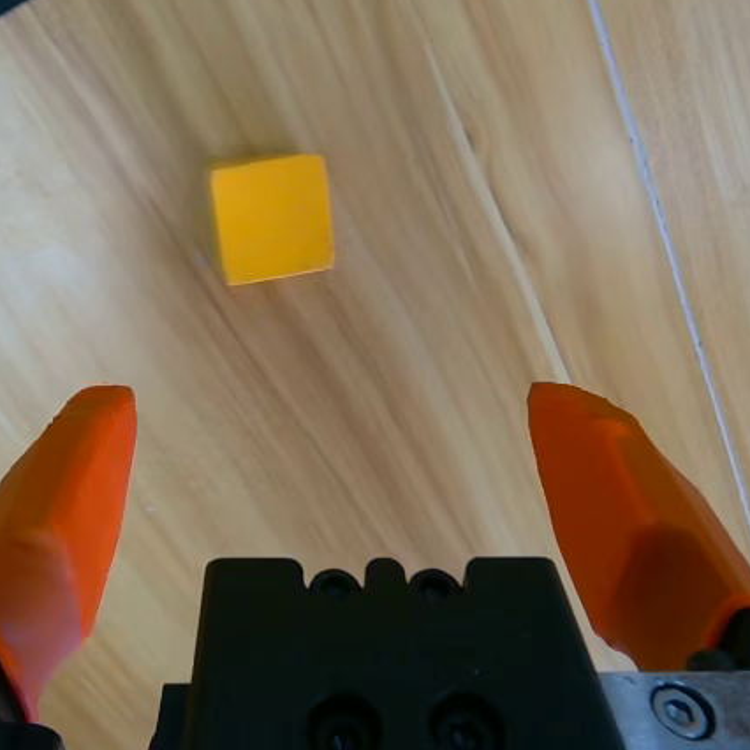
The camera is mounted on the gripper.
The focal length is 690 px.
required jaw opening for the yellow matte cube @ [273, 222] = 3.9 cm
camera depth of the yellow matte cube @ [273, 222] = 23.3 cm
